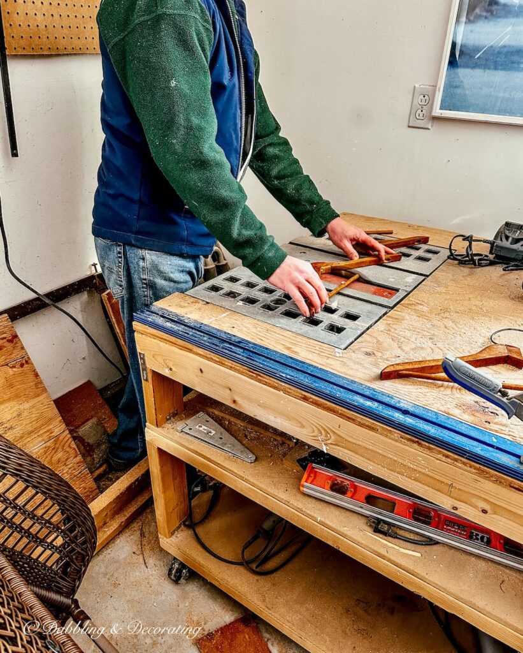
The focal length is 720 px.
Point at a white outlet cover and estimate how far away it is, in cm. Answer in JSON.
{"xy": [422, 106], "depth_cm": 193.9}
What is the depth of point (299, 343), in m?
1.409
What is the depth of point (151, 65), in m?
1.370
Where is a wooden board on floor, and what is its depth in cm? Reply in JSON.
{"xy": [121, 502], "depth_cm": 197.4}
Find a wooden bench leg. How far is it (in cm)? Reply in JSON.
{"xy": [163, 461], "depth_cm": 171.6}
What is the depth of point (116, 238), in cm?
165.7
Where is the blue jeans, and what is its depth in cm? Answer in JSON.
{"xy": [134, 296], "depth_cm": 172.7}
